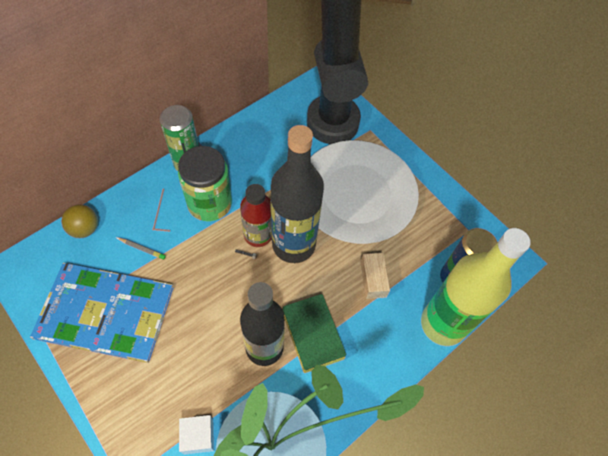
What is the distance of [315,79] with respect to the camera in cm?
110.8

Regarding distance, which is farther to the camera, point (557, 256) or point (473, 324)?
point (557, 256)

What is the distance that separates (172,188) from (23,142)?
1.059 ft

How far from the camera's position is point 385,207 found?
96.5cm

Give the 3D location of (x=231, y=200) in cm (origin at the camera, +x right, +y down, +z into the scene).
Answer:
(-12.7, -4.8, 94.1)

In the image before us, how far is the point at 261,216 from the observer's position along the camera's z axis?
0.83 meters

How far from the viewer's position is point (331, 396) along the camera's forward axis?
46.9 cm

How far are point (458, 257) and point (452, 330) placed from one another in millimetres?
111

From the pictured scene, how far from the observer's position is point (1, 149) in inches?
39.84

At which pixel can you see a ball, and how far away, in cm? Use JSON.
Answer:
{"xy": [79, 221], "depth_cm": 87.4}

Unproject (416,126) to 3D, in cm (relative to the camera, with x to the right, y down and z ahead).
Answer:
(42.7, -38.4, 204.2)

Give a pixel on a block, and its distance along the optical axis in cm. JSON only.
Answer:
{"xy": [375, 276], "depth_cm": 87.0}

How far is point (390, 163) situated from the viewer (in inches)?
39.31

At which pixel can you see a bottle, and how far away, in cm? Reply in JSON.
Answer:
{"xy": [473, 290], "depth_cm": 68.5}

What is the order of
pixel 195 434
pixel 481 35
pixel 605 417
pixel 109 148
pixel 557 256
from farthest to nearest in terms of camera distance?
pixel 481 35 > pixel 557 256 > pixel 605 417 > pixel 109 148 > pixel 195 434

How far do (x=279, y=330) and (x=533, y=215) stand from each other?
144.7 centimetres

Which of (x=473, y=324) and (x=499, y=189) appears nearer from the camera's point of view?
(x=473, y=324)

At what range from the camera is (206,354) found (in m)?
0.83

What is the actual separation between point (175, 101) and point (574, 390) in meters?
1.39

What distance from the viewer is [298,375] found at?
0.83 metres
